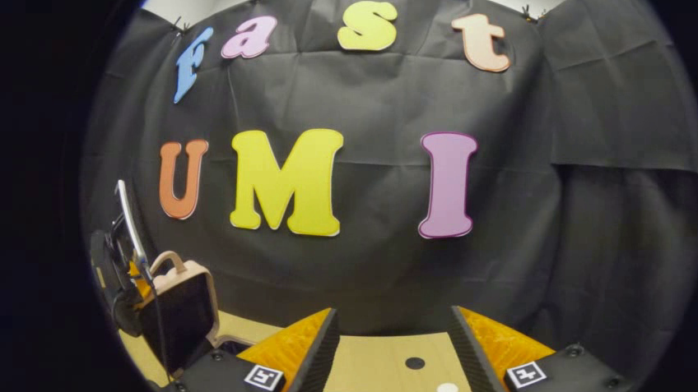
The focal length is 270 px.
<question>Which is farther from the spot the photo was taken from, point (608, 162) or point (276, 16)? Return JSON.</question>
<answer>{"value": "point (276, 16)"}</answer>
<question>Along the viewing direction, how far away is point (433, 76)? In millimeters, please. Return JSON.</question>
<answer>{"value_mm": 681}</answer>
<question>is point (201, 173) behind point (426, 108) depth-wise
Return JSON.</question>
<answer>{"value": true}</answer>
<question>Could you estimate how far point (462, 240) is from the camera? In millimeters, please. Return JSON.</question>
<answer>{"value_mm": 670}</answer>
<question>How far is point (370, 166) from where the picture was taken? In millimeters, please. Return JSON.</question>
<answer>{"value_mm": 679}</answer>
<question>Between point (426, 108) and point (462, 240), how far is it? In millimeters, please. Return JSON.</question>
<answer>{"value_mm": 441}</answer>
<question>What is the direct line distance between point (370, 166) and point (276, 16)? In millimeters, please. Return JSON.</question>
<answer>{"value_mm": 799}</answer>
